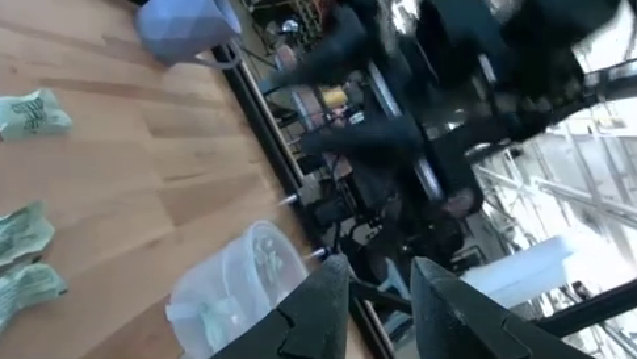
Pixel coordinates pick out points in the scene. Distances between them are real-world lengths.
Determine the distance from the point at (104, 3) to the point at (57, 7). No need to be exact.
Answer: In the real scene, the point at (104, 3) and the point at (57, 7) are separated by 91 mm, point to point.
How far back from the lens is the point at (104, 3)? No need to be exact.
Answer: The z-distance from the camera to the point at (104, 3) is 478 mm.
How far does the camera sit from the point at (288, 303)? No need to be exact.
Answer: Measured from the camera, the point at (288, 303) is 79 mm away.
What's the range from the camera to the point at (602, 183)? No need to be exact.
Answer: The distance between the camera and the point at (602, 183) comes out to 3697 mm.
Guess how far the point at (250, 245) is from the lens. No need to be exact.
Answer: Along the camera's viewing axis, the point at (250, 245) is 308 mm out.
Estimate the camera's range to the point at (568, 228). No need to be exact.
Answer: The point at (568, 228) appears at a camera distance of 4114 mm.
